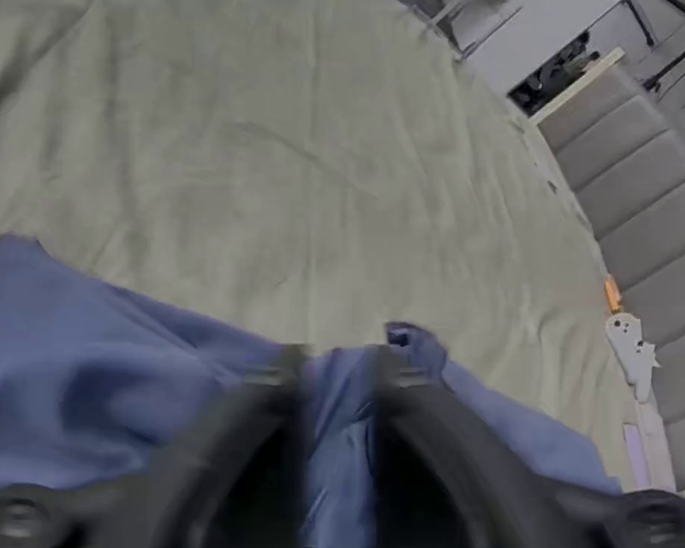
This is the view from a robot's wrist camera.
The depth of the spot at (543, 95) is 4.756 metres.
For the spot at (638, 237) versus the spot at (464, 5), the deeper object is the spot at (464, 5).
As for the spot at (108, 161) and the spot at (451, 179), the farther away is the spot at (451, 179).
